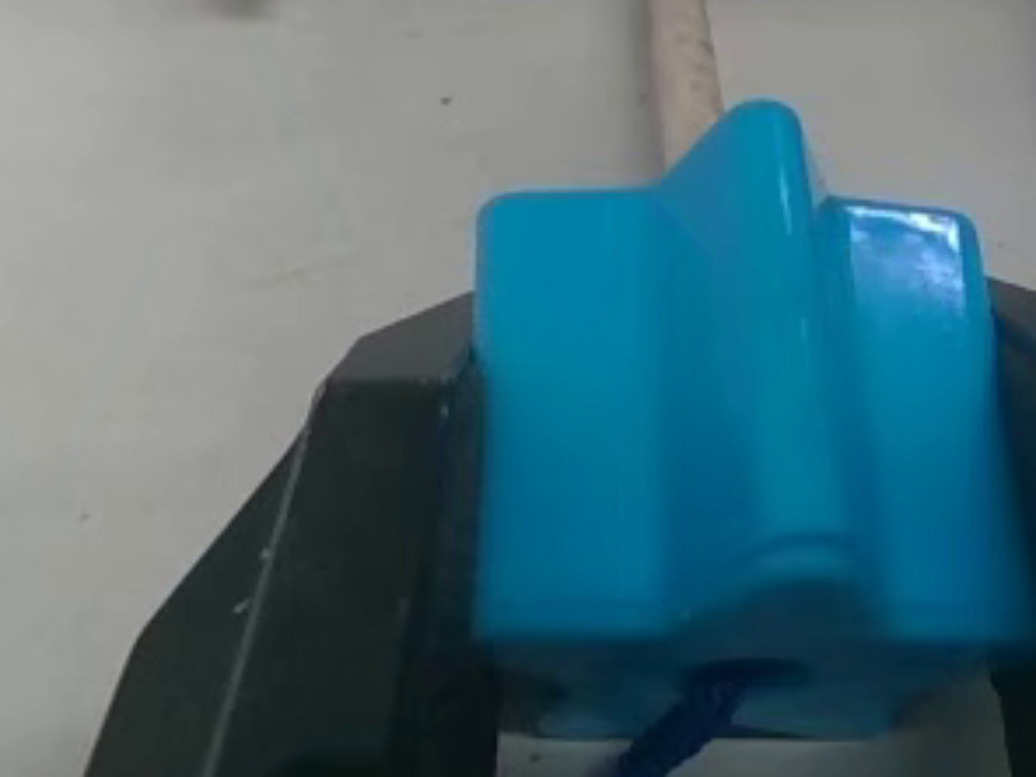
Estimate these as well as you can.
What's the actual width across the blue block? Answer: Somewhere near 29 millimetres.
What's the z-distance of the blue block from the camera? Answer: It's 70 millimetres away.
